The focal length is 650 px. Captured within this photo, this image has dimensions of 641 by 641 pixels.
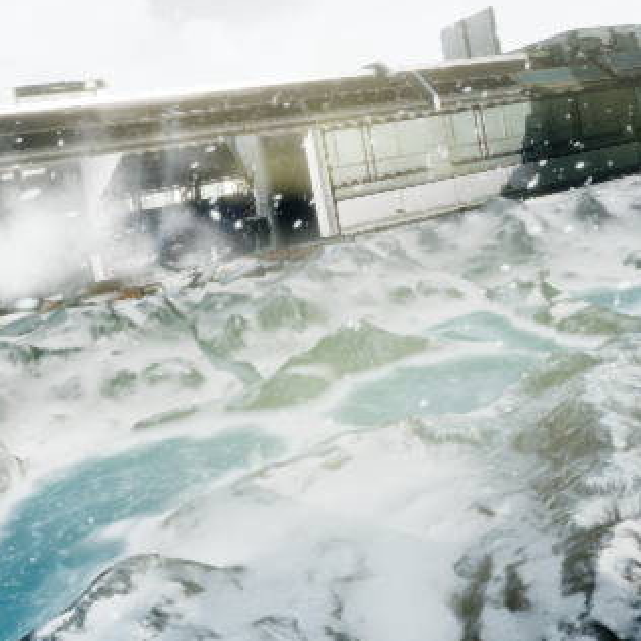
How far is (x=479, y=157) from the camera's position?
57.0ft

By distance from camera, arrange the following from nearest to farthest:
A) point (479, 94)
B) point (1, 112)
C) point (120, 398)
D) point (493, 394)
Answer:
point (493, 394)
point (120, 398)
point (1, 112)
point (479, 94)

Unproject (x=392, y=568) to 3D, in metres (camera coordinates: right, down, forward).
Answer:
(0.50, 1.64, 4.80)

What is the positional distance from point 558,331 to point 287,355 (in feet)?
13.0

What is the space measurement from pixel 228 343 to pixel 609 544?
6.98 metres

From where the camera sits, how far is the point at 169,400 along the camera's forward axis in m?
8.95

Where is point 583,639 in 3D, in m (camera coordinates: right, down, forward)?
(1.33, 1.57, 3.59)

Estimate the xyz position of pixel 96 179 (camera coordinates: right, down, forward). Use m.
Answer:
(-4.59, -2.93, 13.12)

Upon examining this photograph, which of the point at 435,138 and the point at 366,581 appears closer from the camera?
the point at 366,581

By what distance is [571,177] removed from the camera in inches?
739

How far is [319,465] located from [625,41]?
22.0 meters

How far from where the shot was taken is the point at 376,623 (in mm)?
4324

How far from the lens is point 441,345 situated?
9336mm

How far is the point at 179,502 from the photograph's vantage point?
6.76 metres

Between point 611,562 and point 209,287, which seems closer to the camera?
point 611,562

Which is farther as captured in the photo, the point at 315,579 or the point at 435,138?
the point at 435,138

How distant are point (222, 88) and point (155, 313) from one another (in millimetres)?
9210

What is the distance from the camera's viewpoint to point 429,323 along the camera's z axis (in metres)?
10.8

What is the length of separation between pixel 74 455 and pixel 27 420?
3.16ft

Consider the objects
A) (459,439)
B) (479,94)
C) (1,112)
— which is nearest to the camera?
(459,439)

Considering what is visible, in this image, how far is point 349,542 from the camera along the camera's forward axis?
5.11 metres

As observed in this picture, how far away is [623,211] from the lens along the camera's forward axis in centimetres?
1408

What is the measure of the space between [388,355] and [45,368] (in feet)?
15.6
